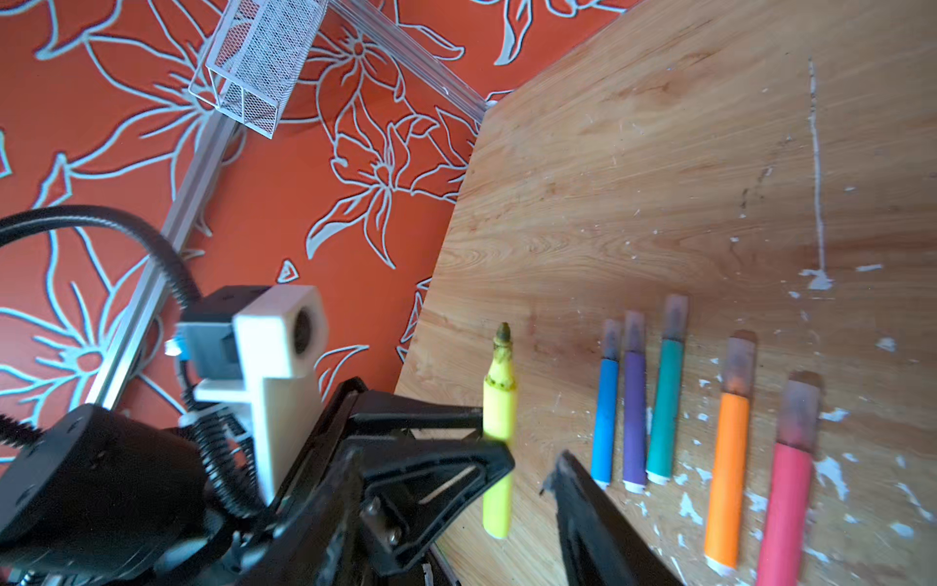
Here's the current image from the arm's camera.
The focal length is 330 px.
<question>If I pad the canvas so the teal pen at (678,303) ends up centred, which side needs no padding, left or right?</question>
<answer>left</answer>
<question>Would the teal pen at (678,303) need a longer hook than the yellow pen at (499,401) to pull it in to the camera?</question>
<answer>yes</answer>
<question>If the camera moved only as far as the yellow pen at (499,401) is away, would it still fall short of the blue pen at (603,438)?</question>
<answer>yes</answer>
<question>If a robot wrongly reported which side of the yellow pen at (499,401) the orange pen at (723,521) is on, what did it report, right or left?</question>
<answer>left</answer>
<question>In the camera image, which one lacks the other on its right side: the teal pen at (678,303) or the yellow pen at (499,401)?</question>
<answer>the teal pen</answer>
